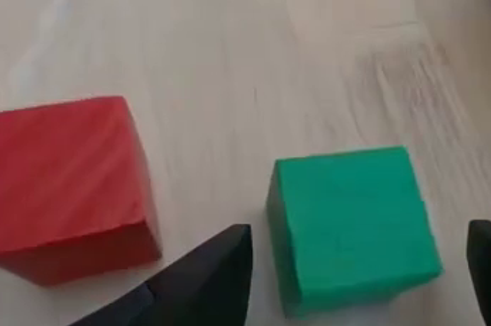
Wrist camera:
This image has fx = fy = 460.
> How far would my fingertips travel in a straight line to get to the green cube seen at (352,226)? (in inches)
0.7
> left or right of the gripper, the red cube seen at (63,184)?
left
